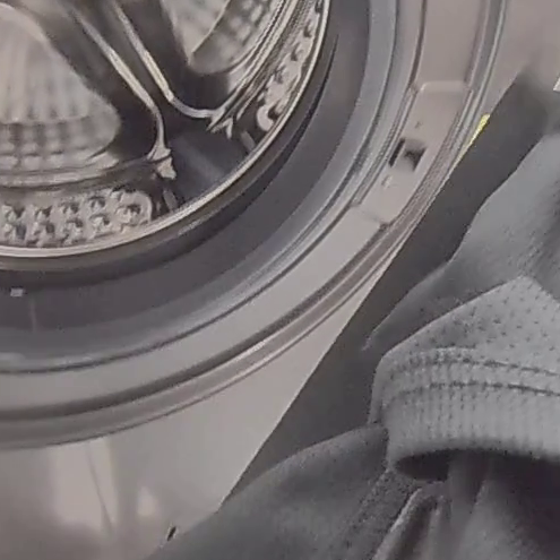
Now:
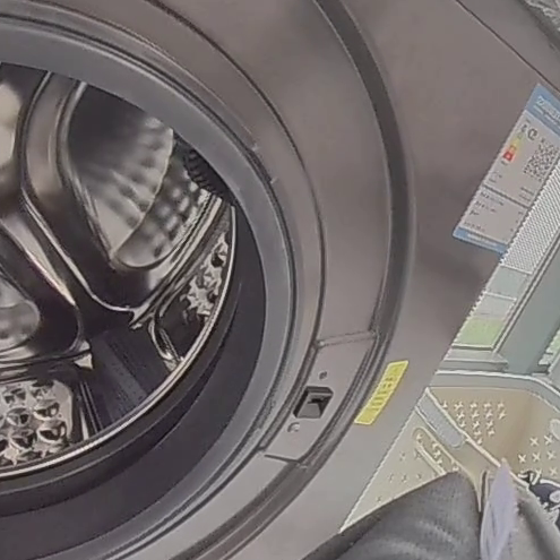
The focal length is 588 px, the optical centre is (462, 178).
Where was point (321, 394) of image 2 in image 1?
[416, 147]
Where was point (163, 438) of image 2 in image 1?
[254, 200]
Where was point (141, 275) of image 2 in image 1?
[221, 78]
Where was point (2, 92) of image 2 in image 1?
out of view
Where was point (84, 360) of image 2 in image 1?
[164, 167]
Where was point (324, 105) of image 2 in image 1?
out of view
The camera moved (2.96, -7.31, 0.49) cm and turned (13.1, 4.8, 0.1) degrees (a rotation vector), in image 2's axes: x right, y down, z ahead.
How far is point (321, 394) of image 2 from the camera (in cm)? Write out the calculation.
In image 1: (416, 147)
Lens distortion: too large to triangulate
Estimated depth ≈ 35.7 cm
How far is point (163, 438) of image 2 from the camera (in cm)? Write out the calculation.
In image 1: (254, 200)
Lens distortion: too large to triangulate
Estimated depth ≈ 34.0 cm
